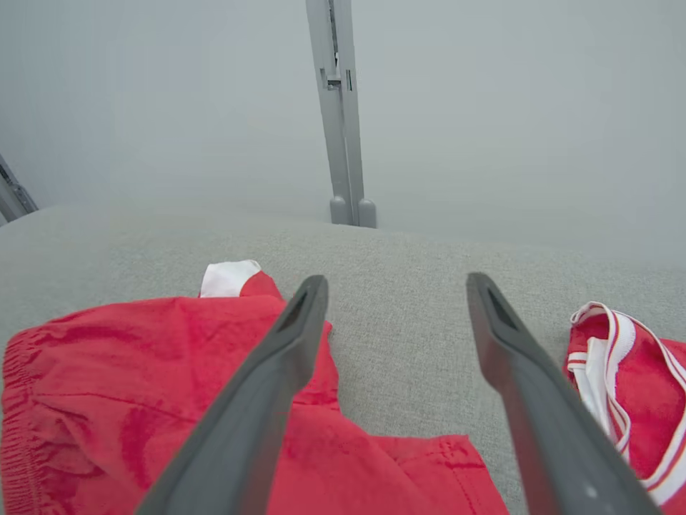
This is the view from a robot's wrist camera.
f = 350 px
Say whether the surface at (405, 361) sits closer to the lens than the shorts located at (141, 386) does.
=> no
Say whether the surface at (426, 263) sits closer to the lens than the surface at (597, 381) does.
=> no
Say whether the surface at (417, 43) sits closer to the lens than the surface at (139, 456) does.
=> no
How far is the shorts located at (141, 386) to the surface at (409, 22)? In centimetres, please. No need to be exact.
=> 63 centimeters
What's the depth of the surface at (409, 22) in this frame? In centimetres, please. No need to be exact.
=> 57 centimeters
Give me the range from the camera to the surface at (71, 242). In centimetres, please. No need to be exact.
=> 51 centimeters
